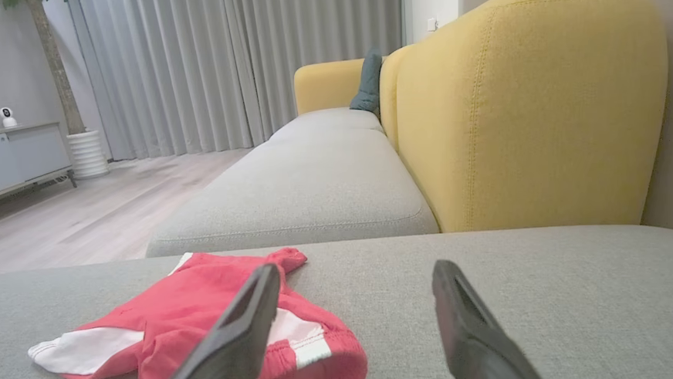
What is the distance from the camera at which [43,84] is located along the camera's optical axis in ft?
10.711

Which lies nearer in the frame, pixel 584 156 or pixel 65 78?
pixel 584 156

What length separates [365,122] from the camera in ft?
6.386

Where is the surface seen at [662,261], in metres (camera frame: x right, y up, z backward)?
(0.333, -0.071, -0.363)

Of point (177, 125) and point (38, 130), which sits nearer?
point (38, 130)

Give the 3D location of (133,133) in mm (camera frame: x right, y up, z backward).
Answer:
(-2057, 551, -4023)

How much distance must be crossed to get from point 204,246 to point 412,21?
2833 millimetres

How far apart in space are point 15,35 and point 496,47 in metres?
3.772

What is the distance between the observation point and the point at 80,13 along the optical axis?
375.3cm

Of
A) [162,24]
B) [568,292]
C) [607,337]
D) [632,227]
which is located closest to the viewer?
[607,337]

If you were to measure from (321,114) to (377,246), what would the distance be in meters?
2.149

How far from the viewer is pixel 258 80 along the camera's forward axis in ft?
12.618

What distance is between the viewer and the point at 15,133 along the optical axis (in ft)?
8.248

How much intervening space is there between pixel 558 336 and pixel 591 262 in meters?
0.145

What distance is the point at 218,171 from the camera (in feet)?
9.721

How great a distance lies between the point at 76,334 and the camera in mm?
295

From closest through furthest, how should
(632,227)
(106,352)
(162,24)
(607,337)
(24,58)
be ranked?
(607,337)
(106,352)
(632,227)
(24,58)
(162,24)

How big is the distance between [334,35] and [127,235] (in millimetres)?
2691

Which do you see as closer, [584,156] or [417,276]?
[417,276]

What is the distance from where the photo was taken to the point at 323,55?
3.761m

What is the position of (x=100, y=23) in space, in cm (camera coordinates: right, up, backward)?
(-217.5, 152.0, -377.3)

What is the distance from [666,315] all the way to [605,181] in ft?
1.137

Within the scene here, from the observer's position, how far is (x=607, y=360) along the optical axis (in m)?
0.237
